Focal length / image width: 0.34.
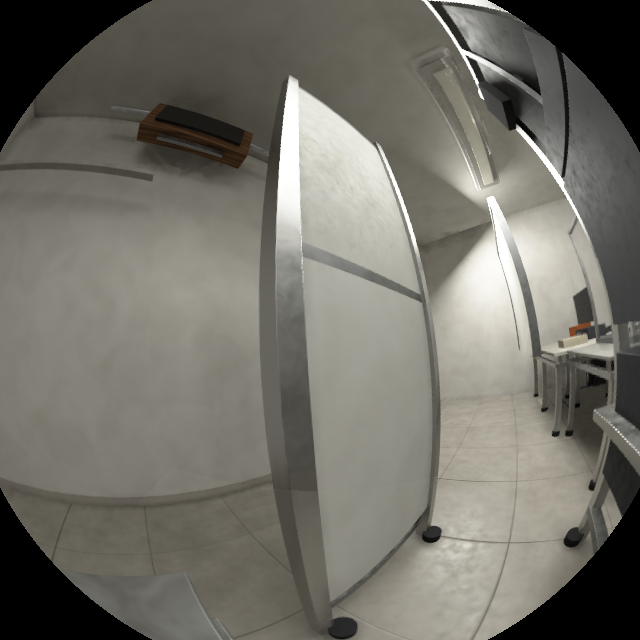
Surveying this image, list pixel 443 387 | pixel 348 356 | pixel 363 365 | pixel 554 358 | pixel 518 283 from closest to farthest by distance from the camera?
pixel 348 356, pixel 363 365, pixel 518 283, pixel 554 358, pixel 443 387

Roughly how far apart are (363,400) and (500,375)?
3960 mm

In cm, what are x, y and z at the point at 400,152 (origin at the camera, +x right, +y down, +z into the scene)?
(95.6, -199.0, 192.6)

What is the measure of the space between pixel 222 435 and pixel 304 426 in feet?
4.35

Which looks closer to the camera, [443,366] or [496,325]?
[496,325]

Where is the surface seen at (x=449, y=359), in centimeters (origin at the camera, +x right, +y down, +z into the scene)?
(248.1, 75.7, 362.0)

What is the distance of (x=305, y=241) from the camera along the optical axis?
1.453ft

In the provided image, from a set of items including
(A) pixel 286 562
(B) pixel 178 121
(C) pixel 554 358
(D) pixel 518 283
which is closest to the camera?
(A) pixel 286 562

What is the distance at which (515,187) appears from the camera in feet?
6.58

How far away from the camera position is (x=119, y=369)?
0.91 m

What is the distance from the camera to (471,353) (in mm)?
3304

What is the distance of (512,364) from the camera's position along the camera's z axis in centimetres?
268.1

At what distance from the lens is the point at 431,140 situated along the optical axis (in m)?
1.67

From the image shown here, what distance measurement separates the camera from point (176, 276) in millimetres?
1280

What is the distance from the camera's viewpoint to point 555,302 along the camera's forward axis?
6.935 ft

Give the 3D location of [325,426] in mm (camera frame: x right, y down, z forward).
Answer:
(11, 204, 382)

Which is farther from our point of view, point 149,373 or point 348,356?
point 149,373

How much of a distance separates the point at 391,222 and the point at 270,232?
25.41 inches

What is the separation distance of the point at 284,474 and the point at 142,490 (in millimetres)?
1471

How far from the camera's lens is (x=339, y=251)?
1.701 feet

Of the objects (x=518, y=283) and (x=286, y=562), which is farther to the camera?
(x=518, y=283)

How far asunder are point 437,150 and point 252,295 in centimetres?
270.2

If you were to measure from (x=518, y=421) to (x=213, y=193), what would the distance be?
3.97 m
